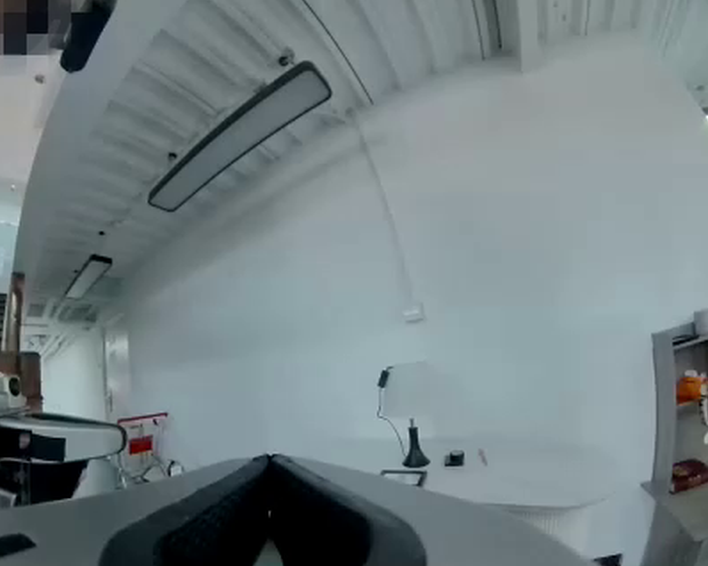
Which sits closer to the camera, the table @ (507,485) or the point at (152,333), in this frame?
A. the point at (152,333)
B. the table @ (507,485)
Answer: B
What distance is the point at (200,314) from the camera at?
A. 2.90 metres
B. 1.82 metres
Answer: B
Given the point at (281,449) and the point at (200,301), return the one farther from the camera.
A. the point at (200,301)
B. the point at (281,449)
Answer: A
